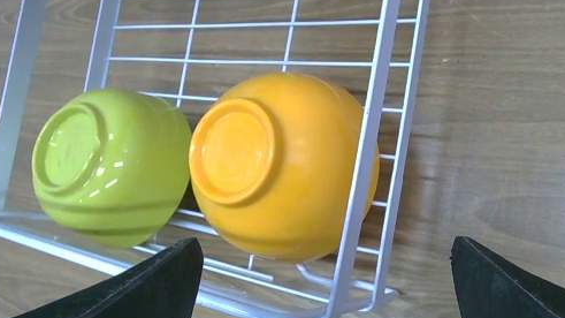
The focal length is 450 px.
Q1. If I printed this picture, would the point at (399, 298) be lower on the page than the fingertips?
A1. Yes.

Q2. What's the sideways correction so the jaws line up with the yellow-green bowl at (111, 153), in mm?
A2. Best guess: 129 millimetres to the left.

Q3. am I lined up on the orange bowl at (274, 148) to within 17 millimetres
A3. no

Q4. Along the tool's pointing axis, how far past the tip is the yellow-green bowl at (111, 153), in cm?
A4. Approx. 10.6 centimetres.

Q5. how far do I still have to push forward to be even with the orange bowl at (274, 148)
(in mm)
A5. 70 millimetres from the fingertips.

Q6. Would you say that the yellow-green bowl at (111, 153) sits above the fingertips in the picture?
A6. Yes.

